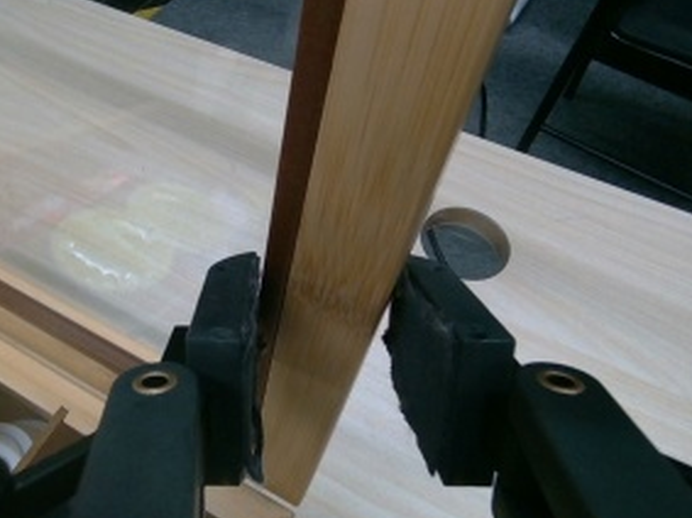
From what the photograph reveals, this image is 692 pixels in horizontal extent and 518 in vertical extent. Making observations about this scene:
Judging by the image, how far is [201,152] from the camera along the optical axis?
0.324 metres

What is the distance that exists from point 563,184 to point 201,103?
236 mm

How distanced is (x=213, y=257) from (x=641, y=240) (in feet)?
0.800

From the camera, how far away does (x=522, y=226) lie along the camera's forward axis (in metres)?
0.322

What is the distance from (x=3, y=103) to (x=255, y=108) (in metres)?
0.168

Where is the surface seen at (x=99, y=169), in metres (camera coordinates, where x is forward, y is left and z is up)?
(0.307, 0.150, 0.055)

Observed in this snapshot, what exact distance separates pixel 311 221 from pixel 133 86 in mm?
331

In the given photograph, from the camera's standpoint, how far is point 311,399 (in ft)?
0.337

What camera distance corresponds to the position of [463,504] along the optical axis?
234 millimetres

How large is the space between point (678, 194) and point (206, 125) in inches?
46.80

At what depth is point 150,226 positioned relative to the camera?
290 millimetres

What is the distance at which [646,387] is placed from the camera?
276mm

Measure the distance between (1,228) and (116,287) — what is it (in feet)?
0.264

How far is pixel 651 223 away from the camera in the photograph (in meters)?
0.336

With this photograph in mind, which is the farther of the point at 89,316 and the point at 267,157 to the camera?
the point at 267,157

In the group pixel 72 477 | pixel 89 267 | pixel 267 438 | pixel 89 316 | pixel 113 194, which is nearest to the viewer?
pixel 72 477

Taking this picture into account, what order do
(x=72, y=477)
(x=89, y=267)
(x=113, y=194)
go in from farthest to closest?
(x=113, y=194)
(x=89, y=267)
(x=72, y=477)

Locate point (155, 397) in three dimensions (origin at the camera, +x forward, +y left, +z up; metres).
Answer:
(0.063, 0.024, -0.017)

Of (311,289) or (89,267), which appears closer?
(311,289)

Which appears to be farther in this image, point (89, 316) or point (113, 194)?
point (113, 194)

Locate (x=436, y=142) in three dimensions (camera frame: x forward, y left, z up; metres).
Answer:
(0.063, -0.010, 0.013)

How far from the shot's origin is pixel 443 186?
0.332 meters

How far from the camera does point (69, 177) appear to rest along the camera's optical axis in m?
0.302
